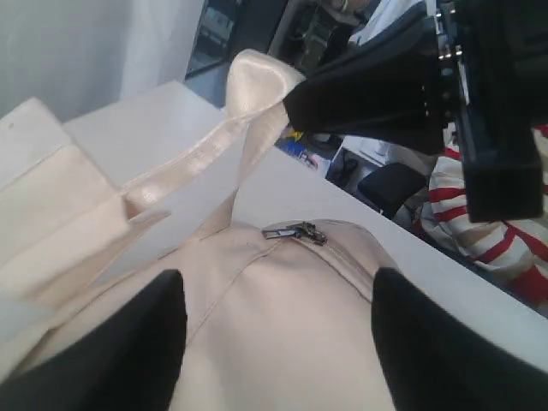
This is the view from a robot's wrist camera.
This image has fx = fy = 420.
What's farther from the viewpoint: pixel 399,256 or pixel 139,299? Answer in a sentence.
It would be pixel 399,256.
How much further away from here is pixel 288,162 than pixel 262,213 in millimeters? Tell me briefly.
Something like 154mm.
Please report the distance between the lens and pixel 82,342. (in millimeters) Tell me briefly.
Somewhere near 79mm.
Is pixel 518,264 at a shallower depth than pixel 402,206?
Yes.
